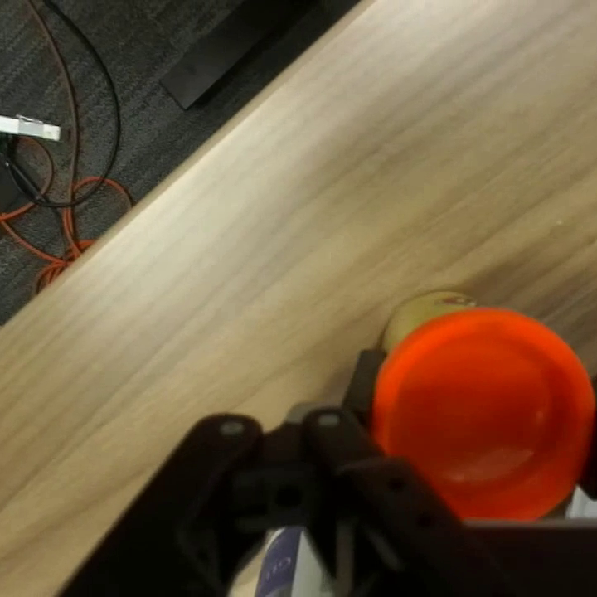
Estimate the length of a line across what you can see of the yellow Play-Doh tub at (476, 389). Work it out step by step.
Physical size ~ 4.9 cm
Edge pixels: (376, 374), (588, 451)
Size in pixels = sqrt((588 - 376)**2 + (451 - 374)**2) = 226 px
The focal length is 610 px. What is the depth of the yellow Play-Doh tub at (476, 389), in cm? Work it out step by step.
Distance = focal length * physical size / size in pixels = 610 * 4.9 / 226 = 13.2 cm
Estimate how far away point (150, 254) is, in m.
0.184
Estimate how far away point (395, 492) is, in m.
0.094
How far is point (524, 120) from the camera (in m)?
0.172
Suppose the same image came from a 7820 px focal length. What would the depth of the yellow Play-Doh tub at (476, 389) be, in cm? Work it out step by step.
Distance = focal length * physical size / size in pixels = 7820 * 4.9 / 226 = 169.5 cm
